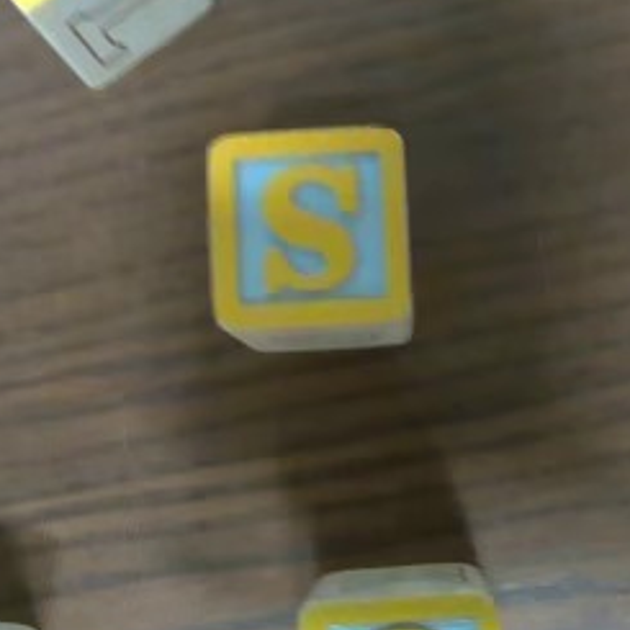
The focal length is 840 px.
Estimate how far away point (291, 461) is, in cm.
15.6
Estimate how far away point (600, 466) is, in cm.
15.3
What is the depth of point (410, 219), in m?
0.156
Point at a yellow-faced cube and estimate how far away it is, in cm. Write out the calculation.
Pixel: (309, 230)
Endpoints: (213, 244), (408, 235)
Span in pixels = sqrt((408 - 213)**2 + (244 - 235)**2) = 195 px
True span ~ 3.0 cm
Depth = focal length * true span / span in pixels = 840 * 3.0 / 195 = 12.9 cm
